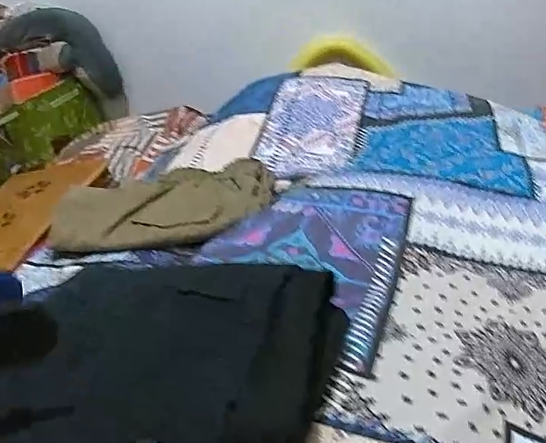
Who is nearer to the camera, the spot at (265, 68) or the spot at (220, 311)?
the spot at (220, 311)
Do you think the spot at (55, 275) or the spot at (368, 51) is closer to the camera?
the spot at (55, 275)
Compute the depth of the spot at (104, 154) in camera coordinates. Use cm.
116.3 centimeters
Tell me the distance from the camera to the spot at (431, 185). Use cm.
52.2 centimeters
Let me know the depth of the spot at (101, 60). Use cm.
176.3 centimeters
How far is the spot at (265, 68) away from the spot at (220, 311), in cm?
161.1 centimeters
